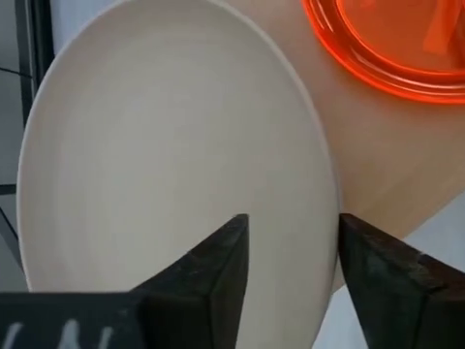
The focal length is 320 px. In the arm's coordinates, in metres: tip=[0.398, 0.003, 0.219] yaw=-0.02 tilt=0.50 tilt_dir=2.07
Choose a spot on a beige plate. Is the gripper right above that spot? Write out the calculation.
Beige plate: at (170, 145)
Spot straight below the gripper: (308, 227)
Offset right in the image ≈ -0.080 m
Offset up in the image ≈ 0.043 m
Image right, in the arm's axes = (cos(yaw), sin(yaw)) = (cos(-0.02), sin(-0.02)) = (1.000, -0.020)
Image up, in the arm's axes = (-sin(yaw), cos(yaw)) = (0.020, 1.000)
Move = offset right × image right + offset up × image up = -0.080 × (1.000, -0.020) + 0.043 × (0.020, 1.000) = (-0.079, 0.045) m
Goal = tip + move = (0.398, 0.003) + (-0.079, 0.045) = (0.319, 0.048) m
Length of the move = √((-0.079)² + 0.045²) = 0.091 m
Lined up (within 0.02 m)? 0.091 ≥ 0.02, so no
